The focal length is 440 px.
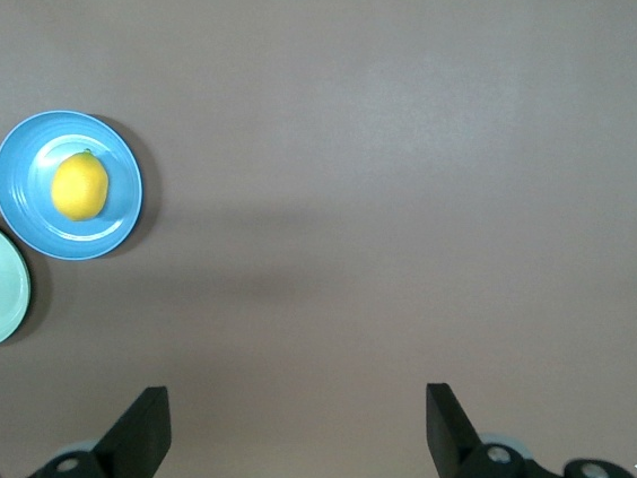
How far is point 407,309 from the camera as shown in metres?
0.61

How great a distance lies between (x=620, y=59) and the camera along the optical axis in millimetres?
539

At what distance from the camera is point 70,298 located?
633 millimetres

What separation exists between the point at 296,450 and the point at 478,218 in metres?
0.43

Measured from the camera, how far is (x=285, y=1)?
0.55 m

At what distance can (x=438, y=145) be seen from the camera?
22.43 inches

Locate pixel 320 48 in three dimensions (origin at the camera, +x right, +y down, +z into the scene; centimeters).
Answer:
(0.2, -24.5, 55.5)

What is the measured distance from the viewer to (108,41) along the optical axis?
566 millimetres

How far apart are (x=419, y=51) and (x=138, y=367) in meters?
0.59

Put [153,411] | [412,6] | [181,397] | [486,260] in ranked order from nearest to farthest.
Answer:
1. [153,411]
2. [412,6]
3. [486,260]
4. [181,397]

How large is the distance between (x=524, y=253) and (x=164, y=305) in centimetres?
50.8

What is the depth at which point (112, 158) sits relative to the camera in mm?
585

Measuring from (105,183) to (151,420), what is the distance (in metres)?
0.51

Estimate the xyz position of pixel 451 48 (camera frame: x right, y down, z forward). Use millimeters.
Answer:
(170, -244, 547)

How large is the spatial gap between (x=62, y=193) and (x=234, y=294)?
25.1 cm

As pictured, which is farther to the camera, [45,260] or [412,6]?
[45,260]

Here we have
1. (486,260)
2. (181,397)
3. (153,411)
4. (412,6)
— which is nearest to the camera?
(153,411)

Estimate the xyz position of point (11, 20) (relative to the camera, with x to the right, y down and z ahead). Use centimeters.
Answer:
(-39.9, -28.4, 56.7)

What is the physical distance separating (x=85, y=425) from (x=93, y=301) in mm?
198

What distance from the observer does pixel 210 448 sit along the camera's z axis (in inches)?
26.15

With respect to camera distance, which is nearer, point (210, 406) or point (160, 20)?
point (160, 20)

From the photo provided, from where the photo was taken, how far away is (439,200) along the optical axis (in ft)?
1.91

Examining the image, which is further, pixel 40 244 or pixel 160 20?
pixel 40 244
